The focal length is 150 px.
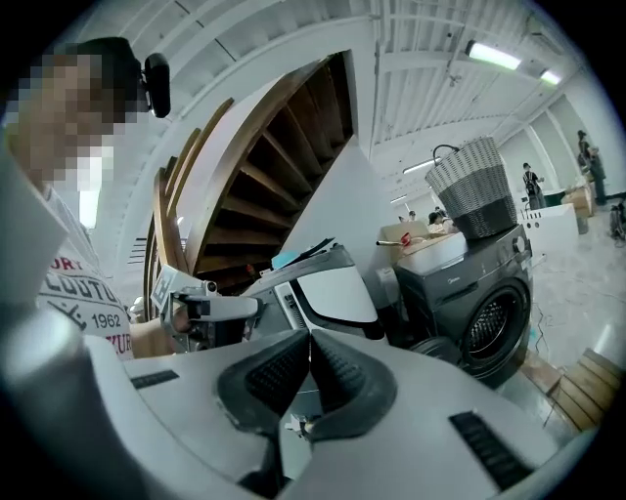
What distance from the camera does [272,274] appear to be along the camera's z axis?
2.259 feet

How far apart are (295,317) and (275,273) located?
0.223m

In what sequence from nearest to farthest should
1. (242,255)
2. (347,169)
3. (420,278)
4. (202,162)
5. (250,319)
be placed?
(250,319), (420,278), (202,162), (242,255), (347,169)

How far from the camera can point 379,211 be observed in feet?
5.861

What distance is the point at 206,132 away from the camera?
0.743 m

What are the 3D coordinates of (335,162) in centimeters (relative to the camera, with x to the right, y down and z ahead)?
(31.9, -124.6, 181.0)

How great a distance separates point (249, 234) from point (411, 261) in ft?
4.568

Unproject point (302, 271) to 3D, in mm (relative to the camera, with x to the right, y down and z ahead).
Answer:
(-42, 78, 620)

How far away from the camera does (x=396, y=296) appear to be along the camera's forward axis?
135.7 centimetres

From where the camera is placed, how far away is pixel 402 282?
76.3 centimetres

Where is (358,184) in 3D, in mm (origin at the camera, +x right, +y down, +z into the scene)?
(607, -924, 1797)

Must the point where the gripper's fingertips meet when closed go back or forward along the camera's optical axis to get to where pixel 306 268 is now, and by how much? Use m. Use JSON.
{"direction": "forward", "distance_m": 0.523}

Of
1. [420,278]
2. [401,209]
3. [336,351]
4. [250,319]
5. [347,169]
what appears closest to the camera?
[336,351]

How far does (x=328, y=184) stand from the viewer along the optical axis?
1855 millimetres

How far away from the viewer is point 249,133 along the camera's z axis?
28.46 inches

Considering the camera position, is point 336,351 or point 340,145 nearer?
point 336,351

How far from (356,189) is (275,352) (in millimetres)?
2042

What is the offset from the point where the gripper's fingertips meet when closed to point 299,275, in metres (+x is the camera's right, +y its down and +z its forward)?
(-0.046, 0.040, 0.504)

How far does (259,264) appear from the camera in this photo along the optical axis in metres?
1.815

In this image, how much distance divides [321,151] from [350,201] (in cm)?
72.5

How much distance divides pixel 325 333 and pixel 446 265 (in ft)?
1.839

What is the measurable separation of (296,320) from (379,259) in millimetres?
1578

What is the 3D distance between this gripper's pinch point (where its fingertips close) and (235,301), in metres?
0.104

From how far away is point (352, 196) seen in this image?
182.2 cm

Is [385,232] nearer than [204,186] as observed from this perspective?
No

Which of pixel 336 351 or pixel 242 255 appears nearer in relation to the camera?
pixel 336 351

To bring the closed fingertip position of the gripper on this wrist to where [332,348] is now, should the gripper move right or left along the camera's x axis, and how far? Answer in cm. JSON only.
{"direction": "right", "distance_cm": 1.9}
